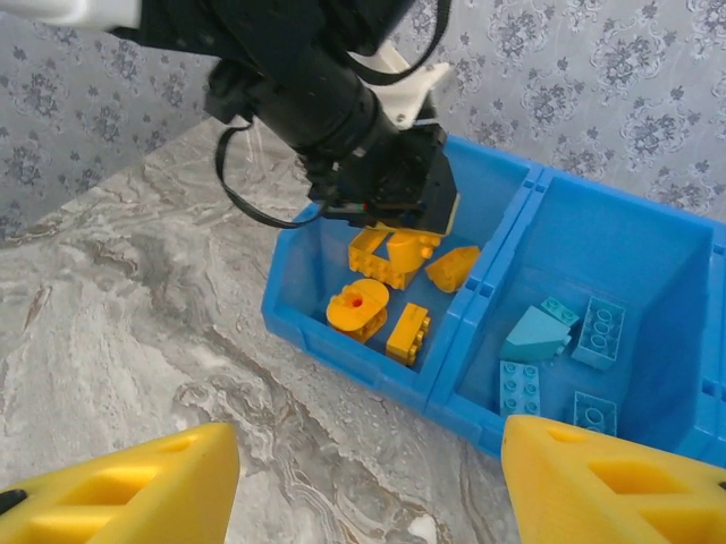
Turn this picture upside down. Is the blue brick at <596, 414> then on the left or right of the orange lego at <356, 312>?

left

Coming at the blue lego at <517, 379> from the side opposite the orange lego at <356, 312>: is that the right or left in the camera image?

right

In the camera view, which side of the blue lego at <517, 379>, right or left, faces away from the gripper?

right

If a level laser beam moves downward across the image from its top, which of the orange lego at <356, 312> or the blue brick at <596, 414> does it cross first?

the orange lego

